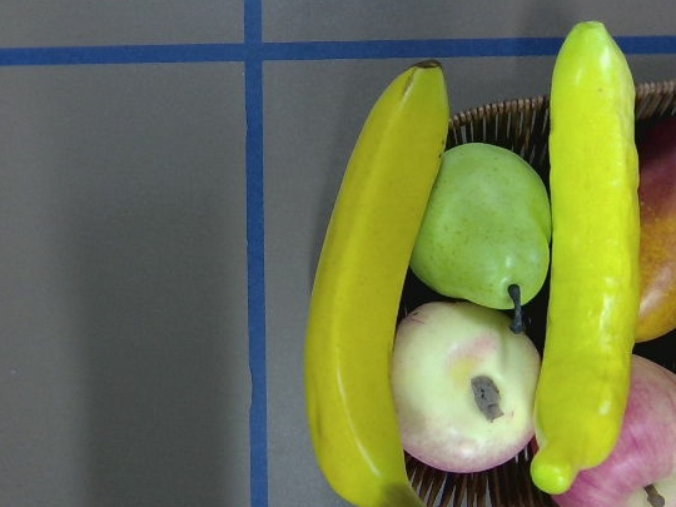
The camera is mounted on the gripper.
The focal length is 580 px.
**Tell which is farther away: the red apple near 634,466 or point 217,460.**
Point 217,460.

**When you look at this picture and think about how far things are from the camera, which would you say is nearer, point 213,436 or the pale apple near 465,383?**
The pale apple near 465,383.

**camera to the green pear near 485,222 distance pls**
About 10.0 inches.

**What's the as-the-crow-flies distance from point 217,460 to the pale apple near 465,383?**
About 6.5 inches.

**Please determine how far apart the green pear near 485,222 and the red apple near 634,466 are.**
About 4.9 inches.

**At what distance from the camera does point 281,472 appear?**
About 13.5 inches.

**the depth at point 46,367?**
About 13.3 inches.

